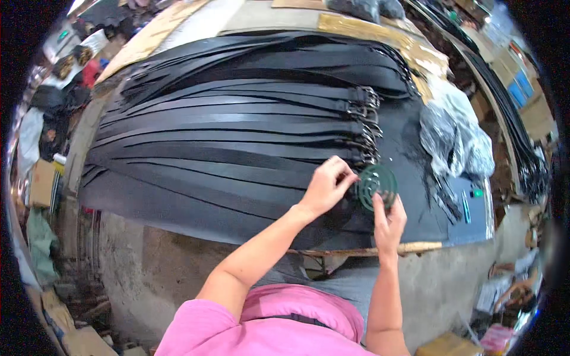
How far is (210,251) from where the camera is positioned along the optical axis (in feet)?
3.25

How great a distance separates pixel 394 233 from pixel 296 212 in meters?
0.19

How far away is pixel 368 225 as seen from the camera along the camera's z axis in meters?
0.35

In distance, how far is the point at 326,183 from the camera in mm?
317

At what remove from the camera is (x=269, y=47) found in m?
0.42

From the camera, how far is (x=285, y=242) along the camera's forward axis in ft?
1.09

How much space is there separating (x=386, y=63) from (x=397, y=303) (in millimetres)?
662

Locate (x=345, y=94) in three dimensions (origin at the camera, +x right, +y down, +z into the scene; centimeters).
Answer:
(15.7, -24.2, 42.0)

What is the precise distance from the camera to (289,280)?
1.355ft

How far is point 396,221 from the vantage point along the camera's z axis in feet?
0.91

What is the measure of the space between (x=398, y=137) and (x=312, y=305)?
462 mm

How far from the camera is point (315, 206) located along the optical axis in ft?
1.05

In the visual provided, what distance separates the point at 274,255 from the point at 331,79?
1.489 feet

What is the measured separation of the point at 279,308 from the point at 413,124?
59.3 centimetres

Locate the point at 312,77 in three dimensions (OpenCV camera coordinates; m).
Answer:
(0.070, -0.291, 0.423)

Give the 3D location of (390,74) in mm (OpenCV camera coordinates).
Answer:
(327, -353, 425)

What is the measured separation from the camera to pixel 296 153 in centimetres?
38.3
